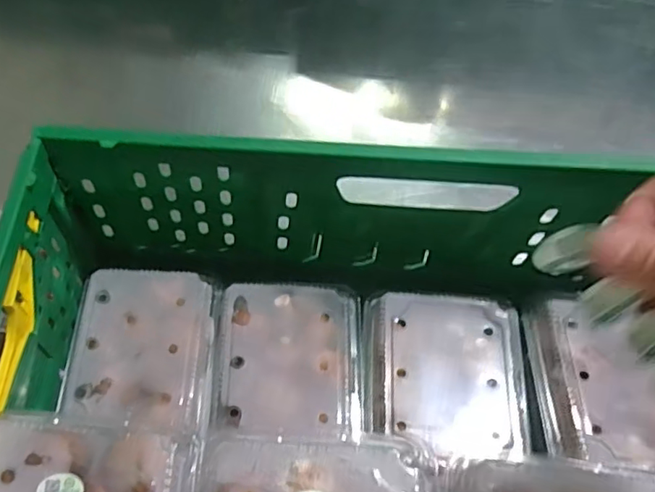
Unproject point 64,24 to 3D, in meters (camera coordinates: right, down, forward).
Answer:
(-0.419, -0.346, 0.866)

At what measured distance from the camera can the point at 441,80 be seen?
2.730ft

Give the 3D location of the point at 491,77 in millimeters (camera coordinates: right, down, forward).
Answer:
(210, -220, 837)

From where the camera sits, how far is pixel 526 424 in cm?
48.2

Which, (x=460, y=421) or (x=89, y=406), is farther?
(x=460, y=421)

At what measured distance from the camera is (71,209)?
1.493ft

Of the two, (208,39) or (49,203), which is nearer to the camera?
(49,203)

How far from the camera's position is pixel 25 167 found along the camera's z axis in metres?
0.373

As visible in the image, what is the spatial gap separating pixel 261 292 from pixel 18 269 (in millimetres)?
209

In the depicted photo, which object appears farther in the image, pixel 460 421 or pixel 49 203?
pixel 460 421

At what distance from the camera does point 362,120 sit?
72.9 centimetres

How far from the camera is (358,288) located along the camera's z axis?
563 mm

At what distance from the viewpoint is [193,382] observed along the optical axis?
45.0cm

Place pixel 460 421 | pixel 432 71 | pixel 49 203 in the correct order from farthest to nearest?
pixel 432 71
pixel 460 421
pixel 49 203

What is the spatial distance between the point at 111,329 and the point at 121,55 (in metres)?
0.576

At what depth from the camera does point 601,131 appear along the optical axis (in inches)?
31.64

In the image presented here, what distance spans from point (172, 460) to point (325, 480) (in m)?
0.085

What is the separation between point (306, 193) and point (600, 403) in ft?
0.941

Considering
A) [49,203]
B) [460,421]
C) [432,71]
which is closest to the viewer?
[49,203]

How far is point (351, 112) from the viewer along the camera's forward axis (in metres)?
0.730

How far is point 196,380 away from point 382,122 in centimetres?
41.8

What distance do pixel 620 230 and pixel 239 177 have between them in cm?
27.9

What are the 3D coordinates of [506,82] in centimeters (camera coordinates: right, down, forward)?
(22.8, -21.1, 83.4)
